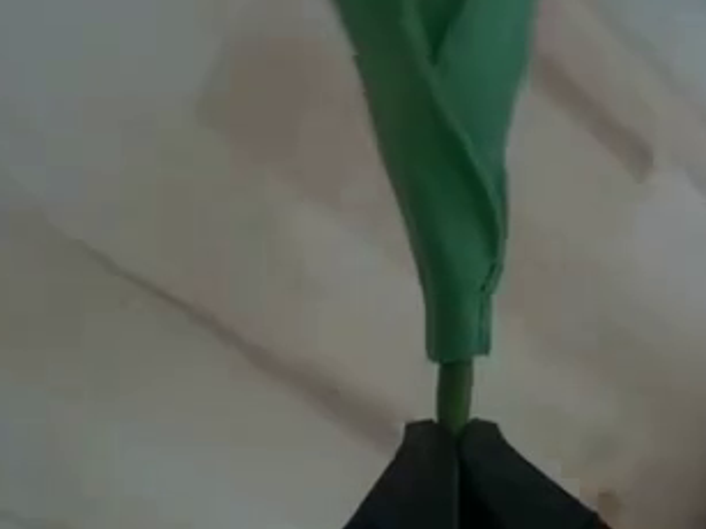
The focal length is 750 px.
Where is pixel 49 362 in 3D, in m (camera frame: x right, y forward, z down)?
(-0.086, 0.214, 0.028)

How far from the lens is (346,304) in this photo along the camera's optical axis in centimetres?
24.2

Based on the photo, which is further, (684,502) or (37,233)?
(684,502)

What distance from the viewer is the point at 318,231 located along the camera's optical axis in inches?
9.38

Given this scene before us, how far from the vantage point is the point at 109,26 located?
21.6 cm

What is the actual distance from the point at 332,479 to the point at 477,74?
0.17 meters

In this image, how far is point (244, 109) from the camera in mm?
229

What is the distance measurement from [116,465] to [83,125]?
99mm

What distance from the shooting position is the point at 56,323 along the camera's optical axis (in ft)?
0.70

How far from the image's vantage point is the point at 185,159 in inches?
8.83

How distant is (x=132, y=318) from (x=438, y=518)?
0.548 feet

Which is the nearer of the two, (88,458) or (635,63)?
(88,458)

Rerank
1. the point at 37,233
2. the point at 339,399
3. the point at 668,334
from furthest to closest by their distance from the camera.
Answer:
1. the point at 668,334
2. the point at 339,399
3. the point at 37,233

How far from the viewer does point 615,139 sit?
0.895 feet

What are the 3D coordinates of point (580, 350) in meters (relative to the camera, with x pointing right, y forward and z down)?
(0.085, 0.273, 0.032)

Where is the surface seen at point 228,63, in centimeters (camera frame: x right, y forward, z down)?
(-3.6, 22.7, -5.9)

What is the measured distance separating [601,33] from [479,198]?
0.19m

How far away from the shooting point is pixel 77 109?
0.21 metres

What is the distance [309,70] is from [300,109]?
12 millimetres

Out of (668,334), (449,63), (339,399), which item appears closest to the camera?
(449,63)

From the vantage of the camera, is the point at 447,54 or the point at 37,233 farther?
the point at 37,233

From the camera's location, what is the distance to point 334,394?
0.796 ft

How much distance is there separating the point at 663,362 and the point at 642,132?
0.09 m
